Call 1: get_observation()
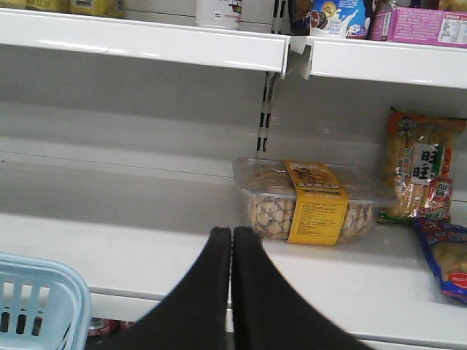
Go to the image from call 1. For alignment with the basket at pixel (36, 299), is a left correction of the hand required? Yes.
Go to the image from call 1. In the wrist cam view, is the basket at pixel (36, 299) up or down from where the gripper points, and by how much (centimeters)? Relative to where the jaws point in the wrist view, the basket at pixel (36, 299) is 20.0 centimeters down.
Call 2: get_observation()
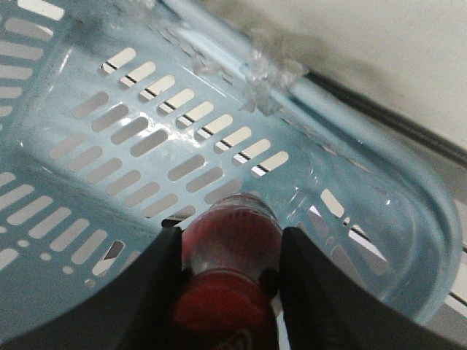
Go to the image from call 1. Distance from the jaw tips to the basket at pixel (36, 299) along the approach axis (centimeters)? The forward offset of the basket at pixel (36, 299) from the gripper's fingertips along the gripper's axis is 20.5 centimeters.
